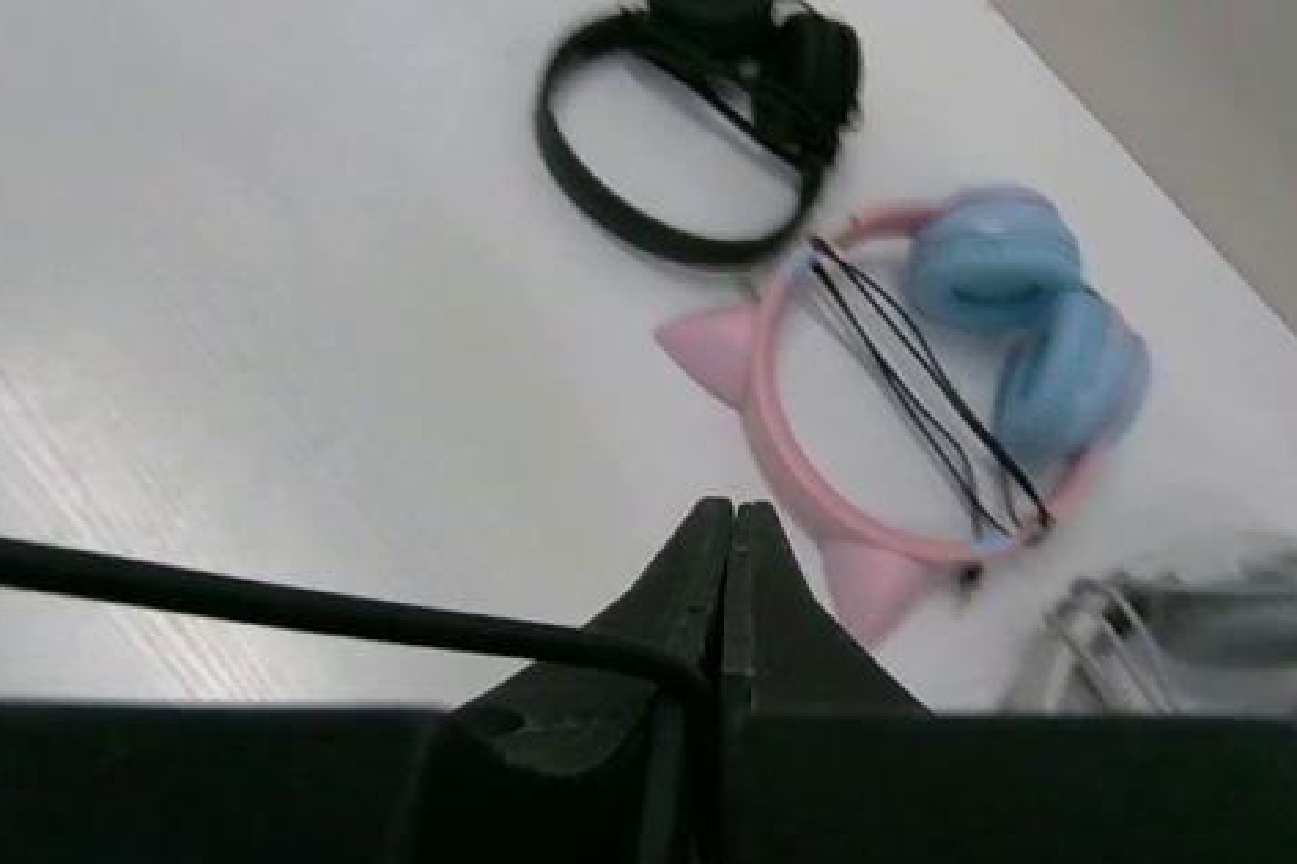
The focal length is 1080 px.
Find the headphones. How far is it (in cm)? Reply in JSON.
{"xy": [771, 72], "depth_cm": 54.8}
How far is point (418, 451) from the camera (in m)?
0.43
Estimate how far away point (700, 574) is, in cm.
11.2
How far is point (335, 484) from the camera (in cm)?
41.0
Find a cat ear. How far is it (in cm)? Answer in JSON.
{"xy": [706, 341], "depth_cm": 48.8}
